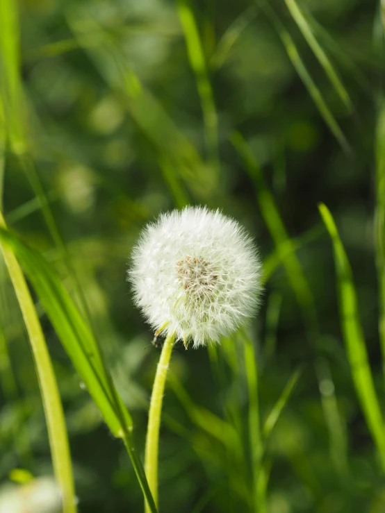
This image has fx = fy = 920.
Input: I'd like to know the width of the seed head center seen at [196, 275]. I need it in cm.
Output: 1.4 cm.
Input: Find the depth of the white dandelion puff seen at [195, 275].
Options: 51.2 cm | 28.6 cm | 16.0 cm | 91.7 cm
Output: 28.6 cm
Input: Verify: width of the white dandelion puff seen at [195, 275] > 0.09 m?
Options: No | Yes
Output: No
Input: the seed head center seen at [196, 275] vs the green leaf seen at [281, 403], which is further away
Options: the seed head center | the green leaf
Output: the green leaf
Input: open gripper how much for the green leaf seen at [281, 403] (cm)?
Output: 0.4 cm.
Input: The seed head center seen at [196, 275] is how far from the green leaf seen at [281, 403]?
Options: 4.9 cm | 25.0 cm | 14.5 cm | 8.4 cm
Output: 8.4 cm
